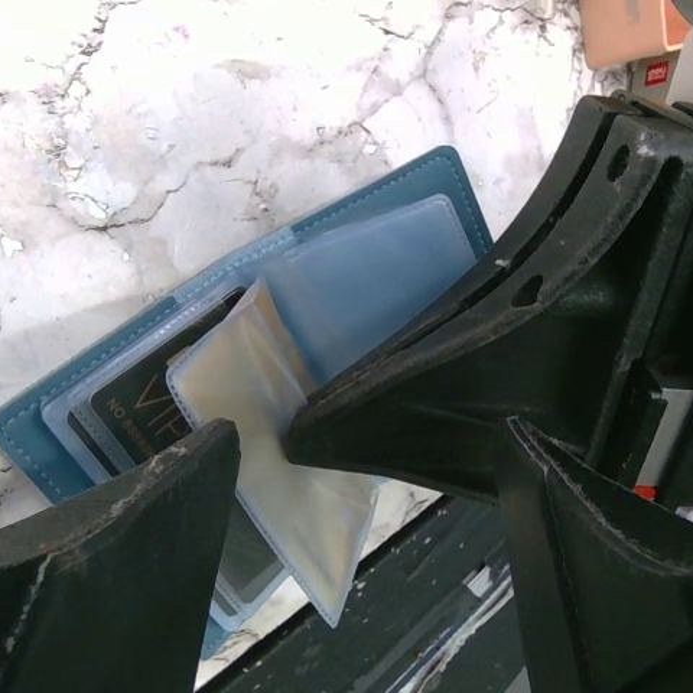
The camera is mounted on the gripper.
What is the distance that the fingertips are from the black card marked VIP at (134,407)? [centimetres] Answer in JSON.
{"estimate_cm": 7.0}
